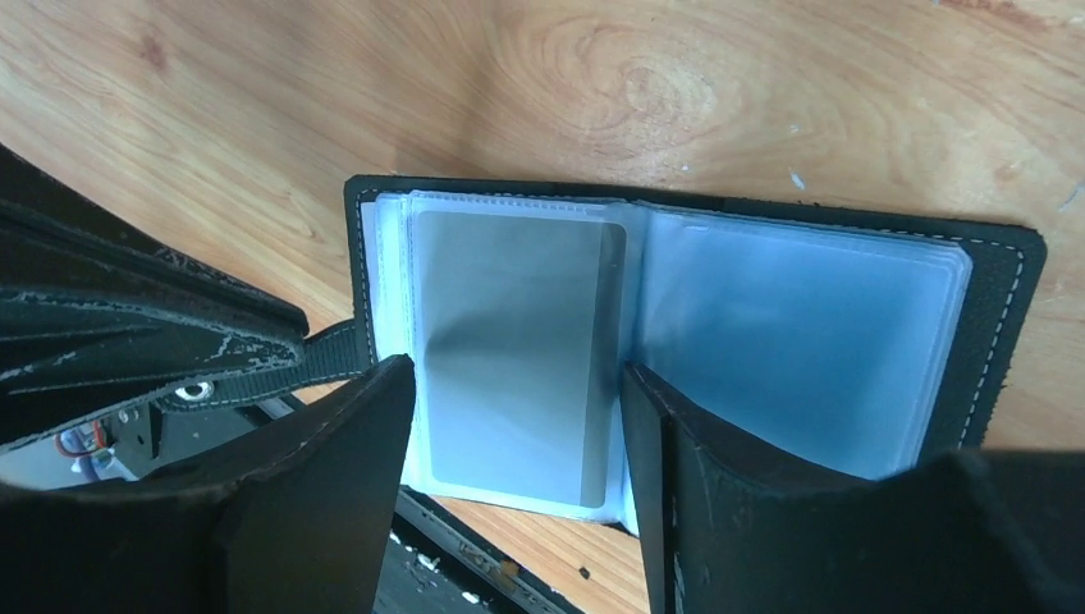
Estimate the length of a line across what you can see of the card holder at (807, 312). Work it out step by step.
Actual span ≈ 15.4 cm
Opposite edges: (360, 341), (1004, 373)
Apparent span = √((1004 - 360)² + (373 - 341)²) = 645 px
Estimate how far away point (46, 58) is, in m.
0.252
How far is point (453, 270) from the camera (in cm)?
14.4
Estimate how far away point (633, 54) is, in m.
0.127
